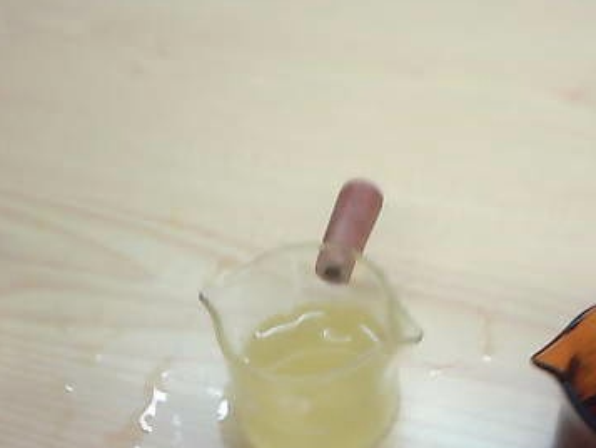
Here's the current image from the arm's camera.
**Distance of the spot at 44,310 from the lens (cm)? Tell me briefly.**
The camera is separated from the spot at 44,310 by 33.9 cm.

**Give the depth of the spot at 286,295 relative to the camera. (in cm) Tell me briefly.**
Measured from the camera, the spot at 286,295 is 32.1 cm away.

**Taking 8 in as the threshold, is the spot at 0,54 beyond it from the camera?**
yes

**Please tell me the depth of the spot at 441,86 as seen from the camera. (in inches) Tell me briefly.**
The range from the camera to the spot at 441,86 is 17.0 in.

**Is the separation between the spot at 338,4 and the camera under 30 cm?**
no

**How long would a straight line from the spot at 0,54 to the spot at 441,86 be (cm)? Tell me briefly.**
The distance of the spot at 0,54 from the spot at 441,86 is about 27.4 cm.

